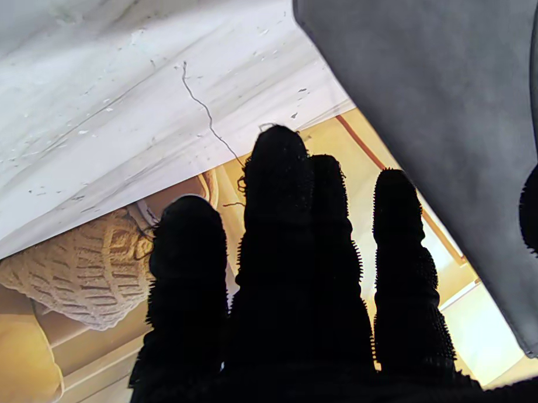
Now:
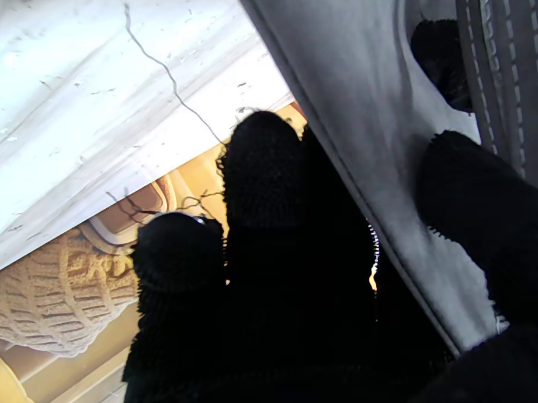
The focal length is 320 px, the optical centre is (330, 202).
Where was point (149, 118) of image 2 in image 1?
[219, 110]
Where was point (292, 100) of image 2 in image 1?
[339, 112]
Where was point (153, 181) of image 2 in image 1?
[200, 173]
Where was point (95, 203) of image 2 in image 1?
[146, 186]
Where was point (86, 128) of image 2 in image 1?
[167, 110]
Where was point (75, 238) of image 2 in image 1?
[122, 218]
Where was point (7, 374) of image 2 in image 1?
[40, 338]
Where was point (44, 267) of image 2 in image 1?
[90, 241]
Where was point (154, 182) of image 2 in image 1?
[200, 175]
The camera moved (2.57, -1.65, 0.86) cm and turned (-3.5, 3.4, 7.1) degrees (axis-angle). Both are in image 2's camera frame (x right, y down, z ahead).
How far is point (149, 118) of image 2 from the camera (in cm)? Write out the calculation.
Match in image 1: (219, 110)
Lens distortion: small
Without the rotation = (219, 110) rotated by (3.5, -3.4, -7.1) degrees = (183, 102)
Parallax in x = 183 − 149 = 34 px
Pixels from centre = 183 − 330 = -147 px
Depth = (focal length × move right − pixels from centre × move ahead) / parallax = (320 × 2.57 − (-147) × 0.86) / 34 = (822.4 − (-126.42)) / 34 = 948.82 / 34 = 27.9 cm
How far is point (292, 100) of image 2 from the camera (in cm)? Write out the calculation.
Match in image 1: (339, 112)
Lens distortion: small
Without the rotation = (339, 112) rotated by (3.5, -3.4, -7.1) degrees = (307, 91)
Parallax in x = 307 − 292 = 15 px
Pixels from centre = 307 − 330 = -23 px
Depth = (focal length × move right − pixels from centre × move ahead) / parallax = (320 × 2.57 − (-23) × 0.86) / 15 = (822.4 − (-19.78)) / 15 = 842.18 / 15 = 56.1 cm
